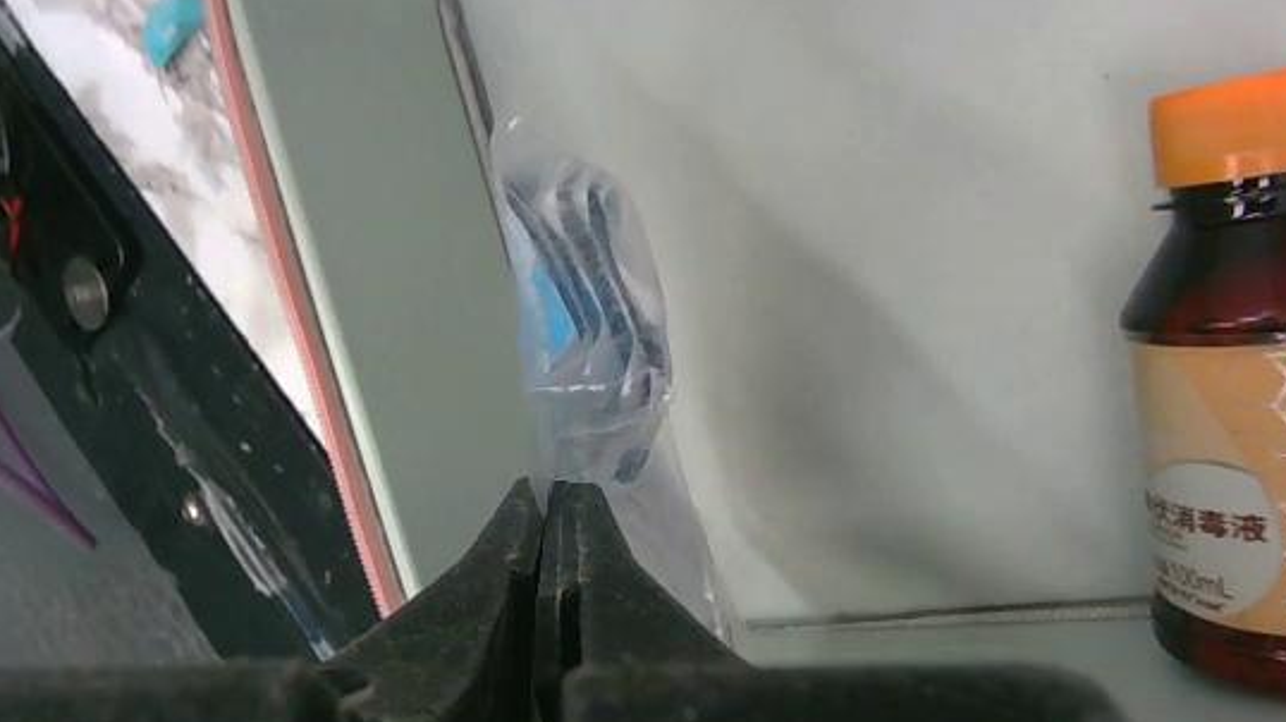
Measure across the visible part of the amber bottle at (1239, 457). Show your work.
True size ≈ 9.7 cm
Endpoints: (1239, 80), (1239, 682)
Size in pixels = 682 − 80 = 602 px
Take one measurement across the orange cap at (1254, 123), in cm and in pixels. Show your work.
True size ≈ 1.5 cm
Endpoints: (1246, 78), (1263, 172)
Size in pixels = √((1263 − 1246)² + (172 − 78)²) = 96 px
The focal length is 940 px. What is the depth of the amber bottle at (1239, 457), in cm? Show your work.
Distance from the camera = focal length × true size / size in pixels = 940 × 9.7 / 602 = 15.1 cm
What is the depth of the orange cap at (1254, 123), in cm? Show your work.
Distance from the camera = focal length × true size / size in pixels = 940 × 1.5 / 96 = 14.7 cm
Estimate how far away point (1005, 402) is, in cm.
20.5
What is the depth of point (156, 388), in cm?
38.5
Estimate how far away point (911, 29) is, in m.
0.20
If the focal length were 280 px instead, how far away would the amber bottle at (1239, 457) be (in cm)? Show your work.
Distance from the camera = focal length × true size / size in pixels = 280 × 9.7 / 602 = 4.5 cm
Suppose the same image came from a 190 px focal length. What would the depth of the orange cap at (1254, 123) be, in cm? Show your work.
Distance from the camera = focal length × true size / size in pixels = 190 × 1.5 / 96 = 3.0 cm
